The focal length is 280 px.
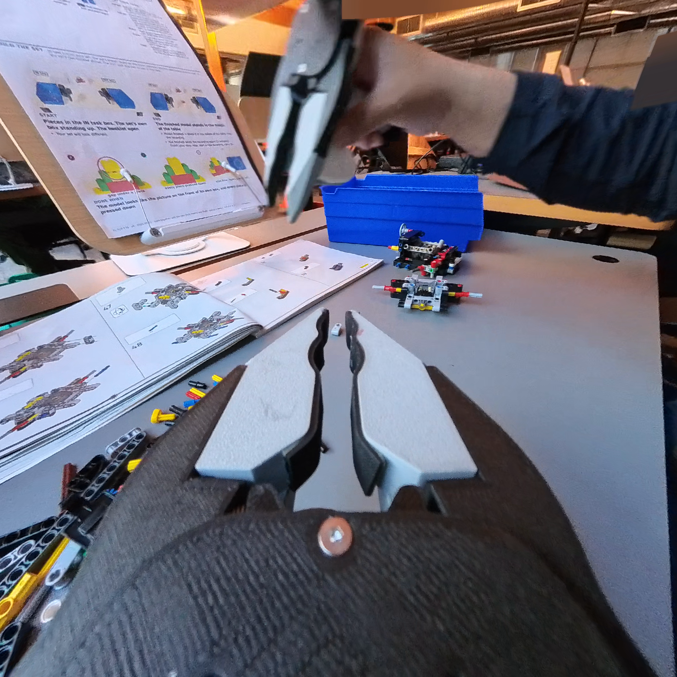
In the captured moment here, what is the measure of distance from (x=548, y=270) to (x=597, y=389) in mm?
274

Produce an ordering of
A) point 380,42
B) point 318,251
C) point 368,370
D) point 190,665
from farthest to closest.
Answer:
point 318,251 → point 380,42 → point 368,370 → point 190,665

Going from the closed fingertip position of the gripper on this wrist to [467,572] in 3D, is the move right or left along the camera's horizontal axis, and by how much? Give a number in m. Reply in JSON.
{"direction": "right", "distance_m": 0.021}

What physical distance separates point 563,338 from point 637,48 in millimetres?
8207

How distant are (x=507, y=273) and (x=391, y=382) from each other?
1.440 ft

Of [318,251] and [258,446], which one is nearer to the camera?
[258,446]

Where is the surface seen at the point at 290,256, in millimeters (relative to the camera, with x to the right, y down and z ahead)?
(-87, -148, 512)

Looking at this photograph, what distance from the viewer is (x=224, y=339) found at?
0.928 ft

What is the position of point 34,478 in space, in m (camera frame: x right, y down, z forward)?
(-0.201, 0.092, 0.188)

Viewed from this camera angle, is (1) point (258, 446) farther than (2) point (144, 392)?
No

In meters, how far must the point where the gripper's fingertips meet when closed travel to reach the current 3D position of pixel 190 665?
0.130

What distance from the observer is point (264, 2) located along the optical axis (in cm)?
428.0

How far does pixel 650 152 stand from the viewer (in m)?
0.259

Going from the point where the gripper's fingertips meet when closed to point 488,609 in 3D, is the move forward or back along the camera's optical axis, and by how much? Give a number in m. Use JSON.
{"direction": "back", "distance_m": 0.110}

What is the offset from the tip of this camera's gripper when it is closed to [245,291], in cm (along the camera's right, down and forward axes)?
(-12.8, -5.0, 24.1)

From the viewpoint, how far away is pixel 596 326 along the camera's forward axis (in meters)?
0.317

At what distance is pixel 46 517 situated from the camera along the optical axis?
0.168 metres

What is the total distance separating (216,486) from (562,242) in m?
0.702

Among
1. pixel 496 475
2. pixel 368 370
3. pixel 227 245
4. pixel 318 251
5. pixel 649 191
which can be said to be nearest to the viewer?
pixel 496 475

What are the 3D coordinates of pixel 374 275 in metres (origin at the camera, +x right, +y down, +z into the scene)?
(0.056, -0.099, 0.446)

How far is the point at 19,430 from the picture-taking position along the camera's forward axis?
8.43 inches

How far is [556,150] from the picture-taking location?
268mm

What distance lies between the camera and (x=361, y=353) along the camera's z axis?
10.1cm

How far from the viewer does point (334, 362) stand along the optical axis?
0.278 m

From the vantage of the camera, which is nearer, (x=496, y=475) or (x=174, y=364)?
(x=496, y=475)

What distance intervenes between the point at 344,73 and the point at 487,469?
0.267 metres

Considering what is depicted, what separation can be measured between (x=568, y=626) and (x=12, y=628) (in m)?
0.214
